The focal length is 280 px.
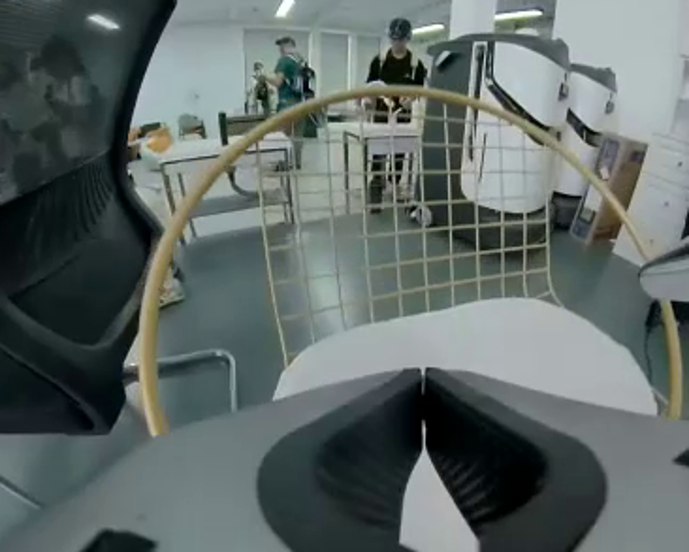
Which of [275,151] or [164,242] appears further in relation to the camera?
[275,151]

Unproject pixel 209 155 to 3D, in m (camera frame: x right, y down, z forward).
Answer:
(-0.719, -0.589, 1.384)

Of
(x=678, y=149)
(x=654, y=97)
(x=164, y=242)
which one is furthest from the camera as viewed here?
(x=654, y=97)

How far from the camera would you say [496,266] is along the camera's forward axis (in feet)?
3.822

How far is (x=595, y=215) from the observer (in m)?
1.178

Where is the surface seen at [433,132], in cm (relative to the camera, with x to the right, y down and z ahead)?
(44.2, -74.3, 130.0)

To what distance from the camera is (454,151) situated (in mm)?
1231

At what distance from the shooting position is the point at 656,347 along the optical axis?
645 mm

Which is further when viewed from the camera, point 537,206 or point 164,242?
point 537,206

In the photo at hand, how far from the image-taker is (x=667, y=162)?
759mm

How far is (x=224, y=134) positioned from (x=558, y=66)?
164.7cm

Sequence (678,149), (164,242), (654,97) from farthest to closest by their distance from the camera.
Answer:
(654,97), (678,149), (164,242)

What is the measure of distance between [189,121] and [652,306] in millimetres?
6828

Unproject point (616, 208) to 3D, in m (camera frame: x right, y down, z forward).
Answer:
(0.364, -0.081, 0.266)

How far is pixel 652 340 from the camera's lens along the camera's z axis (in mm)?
674

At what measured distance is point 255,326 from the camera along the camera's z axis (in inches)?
41.00

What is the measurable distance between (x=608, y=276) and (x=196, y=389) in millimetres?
1746

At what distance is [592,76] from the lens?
0.940m

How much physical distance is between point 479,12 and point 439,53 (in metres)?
0.676

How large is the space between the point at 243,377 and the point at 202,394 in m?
0.129

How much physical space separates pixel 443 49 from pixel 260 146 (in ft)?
3.573

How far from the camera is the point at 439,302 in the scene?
105.1 cm

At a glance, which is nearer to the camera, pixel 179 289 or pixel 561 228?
pixel 179 289
